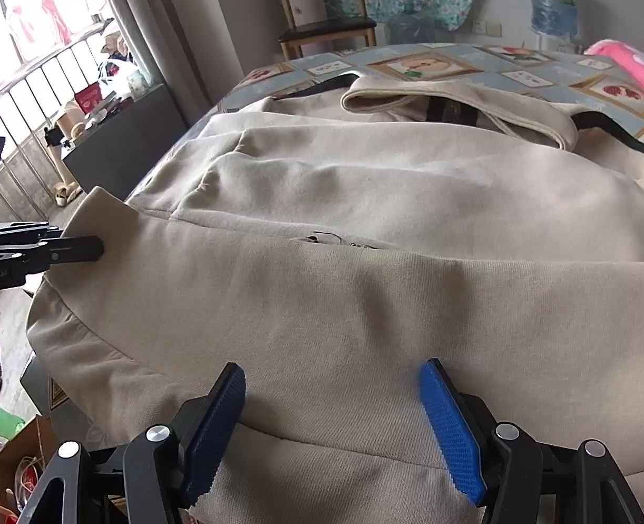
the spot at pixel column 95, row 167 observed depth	1.089 metres
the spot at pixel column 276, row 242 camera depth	0.145 metres
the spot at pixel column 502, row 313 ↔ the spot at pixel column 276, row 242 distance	0.099 metres
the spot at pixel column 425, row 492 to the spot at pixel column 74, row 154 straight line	1.479 metres
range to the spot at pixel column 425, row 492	0.079 metres
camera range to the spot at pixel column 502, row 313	0.103 metres
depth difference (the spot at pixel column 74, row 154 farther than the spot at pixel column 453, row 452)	0.907 metres
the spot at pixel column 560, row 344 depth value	0.091 metres
